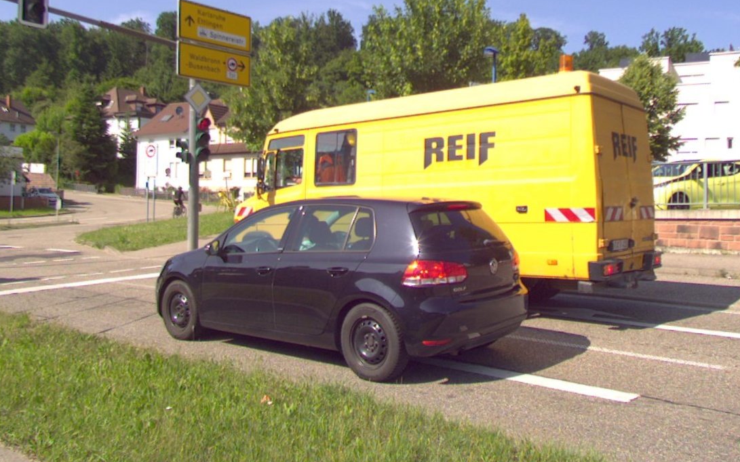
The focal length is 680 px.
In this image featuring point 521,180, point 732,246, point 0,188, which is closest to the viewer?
point 521,180

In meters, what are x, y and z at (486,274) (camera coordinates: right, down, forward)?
(0.89, 0.31, 5.15)

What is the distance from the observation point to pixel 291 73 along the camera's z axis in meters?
29.5

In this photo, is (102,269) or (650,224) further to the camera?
(102,269)

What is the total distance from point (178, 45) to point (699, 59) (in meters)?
53.4

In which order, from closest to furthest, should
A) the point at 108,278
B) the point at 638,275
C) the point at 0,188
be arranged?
the point at 638,275
the point at 108,278
the point at 0,188

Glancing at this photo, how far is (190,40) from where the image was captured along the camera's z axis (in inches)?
680

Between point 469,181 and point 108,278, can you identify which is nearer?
point 469,181

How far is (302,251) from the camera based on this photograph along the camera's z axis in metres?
5.82

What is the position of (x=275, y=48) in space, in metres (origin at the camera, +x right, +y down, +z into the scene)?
(-4.29, -8.04, 30.21)

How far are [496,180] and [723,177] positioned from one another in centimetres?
1148

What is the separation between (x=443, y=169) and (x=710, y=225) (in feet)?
28.1

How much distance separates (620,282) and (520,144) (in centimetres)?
181

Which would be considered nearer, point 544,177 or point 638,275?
point 544,177

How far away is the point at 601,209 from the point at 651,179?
5.65ft

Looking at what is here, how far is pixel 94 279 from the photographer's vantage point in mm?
12803

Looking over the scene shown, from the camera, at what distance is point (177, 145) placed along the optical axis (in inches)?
2771

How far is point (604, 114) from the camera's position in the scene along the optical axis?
23.5 ft

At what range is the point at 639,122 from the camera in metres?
8.14

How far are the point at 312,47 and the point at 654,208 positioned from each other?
80.9ft

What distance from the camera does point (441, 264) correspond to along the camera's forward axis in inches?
197

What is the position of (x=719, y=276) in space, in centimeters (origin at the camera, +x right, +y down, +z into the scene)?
(586, 73, 1134)

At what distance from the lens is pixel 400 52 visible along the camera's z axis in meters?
19.8
